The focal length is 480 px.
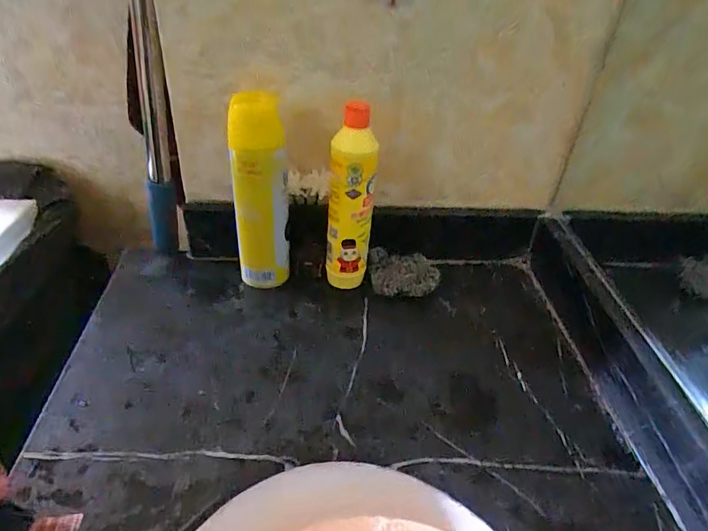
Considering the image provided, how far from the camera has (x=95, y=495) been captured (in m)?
0.420

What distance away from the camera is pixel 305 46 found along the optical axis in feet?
1.495

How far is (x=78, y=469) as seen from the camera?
0.435 m

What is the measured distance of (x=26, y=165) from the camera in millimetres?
945

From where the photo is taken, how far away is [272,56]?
483mm

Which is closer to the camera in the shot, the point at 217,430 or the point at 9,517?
the point at 9,517

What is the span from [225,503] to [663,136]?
0.659 metres

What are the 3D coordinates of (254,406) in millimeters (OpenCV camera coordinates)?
(-101, 143, 491)

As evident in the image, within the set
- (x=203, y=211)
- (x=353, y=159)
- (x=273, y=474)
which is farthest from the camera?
(x=203, y=211)

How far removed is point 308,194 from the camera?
1.991ft

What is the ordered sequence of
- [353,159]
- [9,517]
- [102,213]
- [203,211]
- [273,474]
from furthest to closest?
[102,213], [203,211], [353,159], [273,474], [9,517]

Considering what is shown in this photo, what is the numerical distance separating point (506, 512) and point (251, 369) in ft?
0.935

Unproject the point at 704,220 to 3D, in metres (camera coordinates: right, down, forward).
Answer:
(0.519, -0.067, 0.717)

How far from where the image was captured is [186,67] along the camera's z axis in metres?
0.555

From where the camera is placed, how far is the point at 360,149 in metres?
0.517

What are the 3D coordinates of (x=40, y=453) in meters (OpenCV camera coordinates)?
(-0.284, 0.170, 0.438)

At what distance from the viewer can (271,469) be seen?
1.492ft

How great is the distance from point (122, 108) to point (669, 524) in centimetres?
98.1

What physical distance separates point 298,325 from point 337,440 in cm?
14.5

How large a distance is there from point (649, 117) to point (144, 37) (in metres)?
0.608

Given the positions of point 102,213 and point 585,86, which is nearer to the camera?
point 585,86

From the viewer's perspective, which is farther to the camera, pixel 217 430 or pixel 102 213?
pixel 102 213

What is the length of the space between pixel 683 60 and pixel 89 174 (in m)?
0.988
